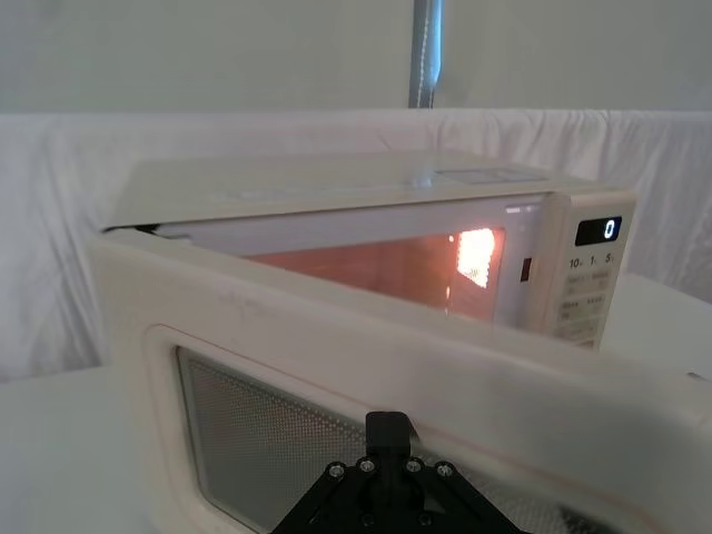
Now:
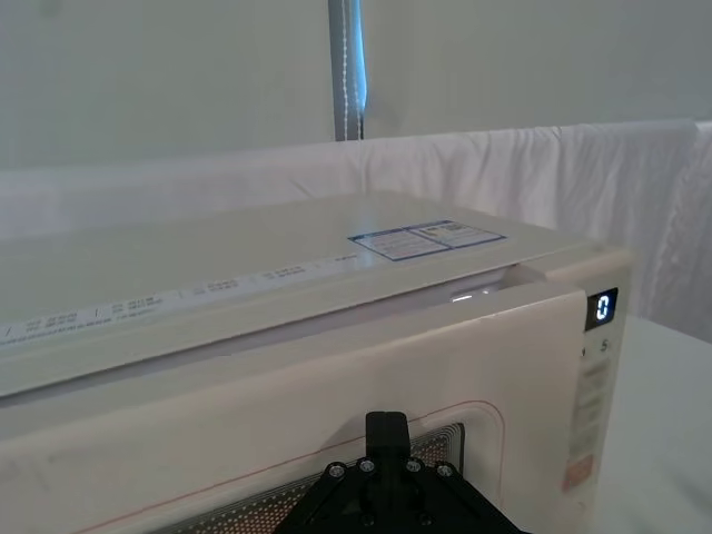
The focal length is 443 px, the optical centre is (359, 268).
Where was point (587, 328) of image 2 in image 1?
[596, 242]
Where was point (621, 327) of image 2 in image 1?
[622, 248]
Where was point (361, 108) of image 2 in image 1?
[433, 83]
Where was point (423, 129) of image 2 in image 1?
[485, 105]
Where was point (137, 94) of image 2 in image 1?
[253, 57]
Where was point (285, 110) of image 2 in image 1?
[369, 80]
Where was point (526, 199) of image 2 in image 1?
[571, 172]
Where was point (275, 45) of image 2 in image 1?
[367, 22]
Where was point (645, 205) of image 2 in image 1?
[684, 189]
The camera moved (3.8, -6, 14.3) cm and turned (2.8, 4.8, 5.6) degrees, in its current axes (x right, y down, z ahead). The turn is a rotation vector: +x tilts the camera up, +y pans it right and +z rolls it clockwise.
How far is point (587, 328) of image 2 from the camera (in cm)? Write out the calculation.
In image 1: (596, 242)
Lens distortion: small
With the camera's turn undone = (596, 242) rotated by (-2.8, -4.8, -5.6) degrees = (547, 244)
Parallax in y = 244 − 328 = -84 px
Pixels from centre = 244 − 268 = -24 px
Depth = (focal length × move down − pixels from centre × move ahead) ÷ parallax = (443 × (-6) − (-24) × 14.3) ÷ (-84) = (-2658 − (-343.2)) ÷ (-84) = -2314.8 ÷ (-84) = 27.6 cm
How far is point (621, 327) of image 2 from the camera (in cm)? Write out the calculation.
In image 1: (622, 248)
Lens distortion: small
With the camera's turn undone = (622, 248) rotated by (-2.8, -4.8, -5.6) degrees = (572, 247)
Parallax in y = 247 − 327 = -80 px
Pixels from centre = 247 − 268 = -21 px
Depth = (focal length × move down − pixels from centre × move ahead) ÷ parallax = (443 × (-6) − (-21) × 14.3) ÷ (-80) = (-2658 − (-300.3)) ÷ (-80) = -2357.7 ÷ (-80) = 29.5 cm
